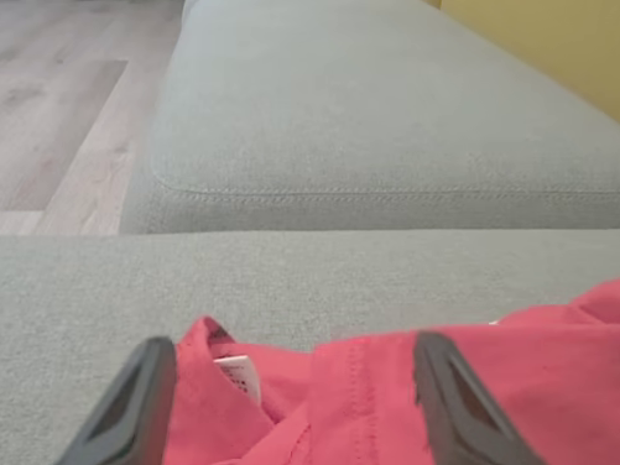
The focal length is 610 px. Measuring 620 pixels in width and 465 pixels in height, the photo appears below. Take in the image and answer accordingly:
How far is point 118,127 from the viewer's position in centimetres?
164.2

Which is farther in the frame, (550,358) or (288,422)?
(288,422)

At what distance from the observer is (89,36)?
8.540ft

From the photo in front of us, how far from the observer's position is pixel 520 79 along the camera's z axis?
800 mm

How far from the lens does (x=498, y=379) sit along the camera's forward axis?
0.490 ft

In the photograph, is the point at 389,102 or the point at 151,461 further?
the point at 389,102

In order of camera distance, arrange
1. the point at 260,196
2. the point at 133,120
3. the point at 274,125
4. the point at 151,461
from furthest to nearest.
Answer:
the point at 133,120
the point at 274,125
the point at 260,196
the point at 151,461

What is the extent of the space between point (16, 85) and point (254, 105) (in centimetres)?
159.7

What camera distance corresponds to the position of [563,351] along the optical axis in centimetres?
14.7

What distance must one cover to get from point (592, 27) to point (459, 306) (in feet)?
2.342

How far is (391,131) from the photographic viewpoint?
60.3 centimetres

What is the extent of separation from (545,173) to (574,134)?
90 mm

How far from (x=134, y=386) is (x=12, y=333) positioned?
0.223 metres

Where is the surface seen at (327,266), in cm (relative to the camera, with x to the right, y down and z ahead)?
(1.0, 2.0, 35.1)

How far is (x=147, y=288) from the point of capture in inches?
12.57

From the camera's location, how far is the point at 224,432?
0.196 m

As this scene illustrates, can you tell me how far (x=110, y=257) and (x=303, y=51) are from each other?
553mm

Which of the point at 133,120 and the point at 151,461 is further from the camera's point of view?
the point at 133,120

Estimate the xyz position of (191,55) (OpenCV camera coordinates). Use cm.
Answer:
(-17.1, -25.4, 89.7)

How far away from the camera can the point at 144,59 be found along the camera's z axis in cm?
231.2

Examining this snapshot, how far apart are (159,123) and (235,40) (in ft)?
0.947

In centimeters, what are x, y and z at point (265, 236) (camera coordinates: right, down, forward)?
(-2.9, 0.3, 40.1)

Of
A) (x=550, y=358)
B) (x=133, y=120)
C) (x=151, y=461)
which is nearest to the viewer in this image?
(x=151, y=461)
